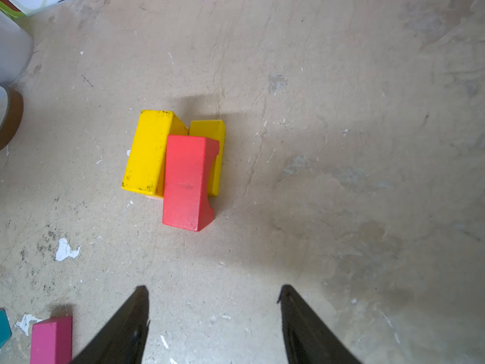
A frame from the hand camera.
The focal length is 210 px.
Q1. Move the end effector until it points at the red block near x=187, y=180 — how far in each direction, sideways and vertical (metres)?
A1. Left: 0.016 metres, up: 0.026 metres

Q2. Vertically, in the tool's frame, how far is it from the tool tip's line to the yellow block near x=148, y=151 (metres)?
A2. Up: 0.040 metres

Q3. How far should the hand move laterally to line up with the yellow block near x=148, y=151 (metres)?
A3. Left: 0.044 metres

